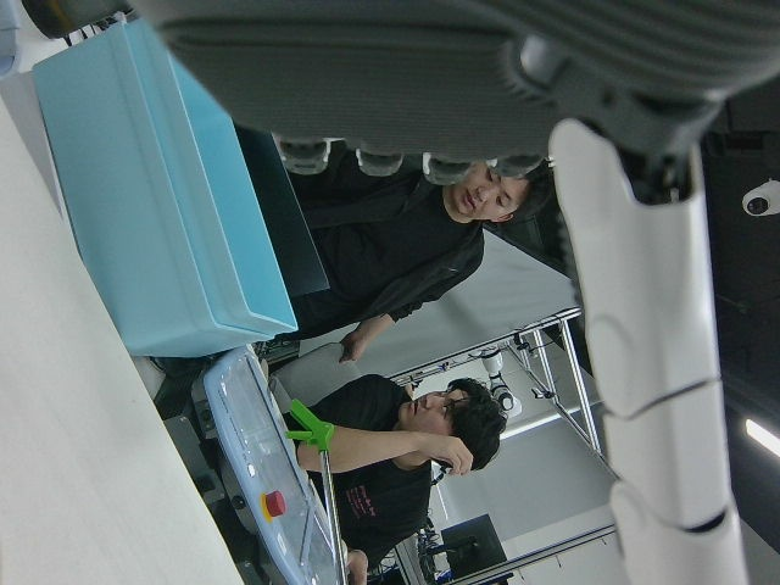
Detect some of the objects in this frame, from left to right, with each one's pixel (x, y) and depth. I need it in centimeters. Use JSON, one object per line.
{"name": "light blue plastic bin", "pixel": [171, 233], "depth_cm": 51.9}
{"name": "red emergency stop button", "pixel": [273, 503], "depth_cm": 67.7}

